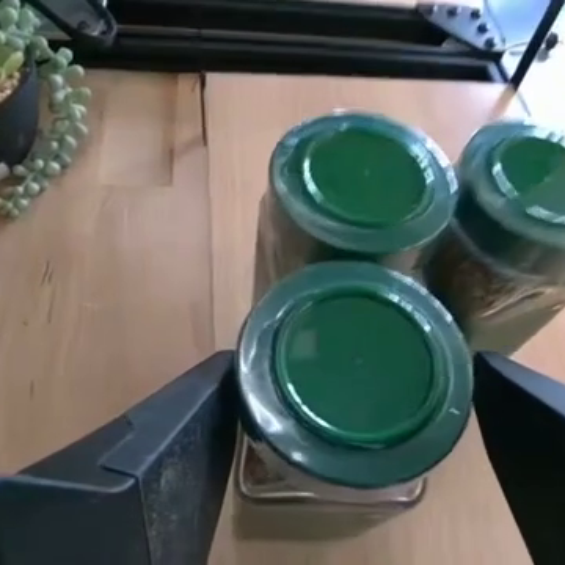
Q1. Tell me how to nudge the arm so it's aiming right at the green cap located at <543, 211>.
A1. Correction is 45 mm right and 29 mm up.

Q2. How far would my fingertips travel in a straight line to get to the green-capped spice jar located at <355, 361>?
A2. 17 mm, roughly.

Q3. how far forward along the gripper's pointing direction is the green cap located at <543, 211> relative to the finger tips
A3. Roughly 23 mm ahead of the tips.

